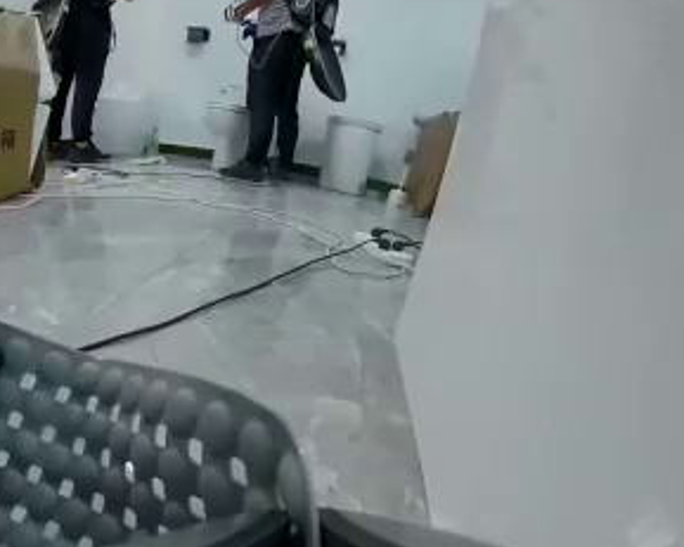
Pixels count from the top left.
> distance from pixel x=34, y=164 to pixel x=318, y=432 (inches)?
about 52.6 in
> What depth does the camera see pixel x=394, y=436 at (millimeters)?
about 383 mm
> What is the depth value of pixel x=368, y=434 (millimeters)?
about 376 mm
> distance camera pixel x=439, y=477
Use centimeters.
about 30.0 cm
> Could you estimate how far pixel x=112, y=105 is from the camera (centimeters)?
about 208.0 cm
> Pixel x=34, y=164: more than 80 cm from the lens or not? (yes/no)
yes
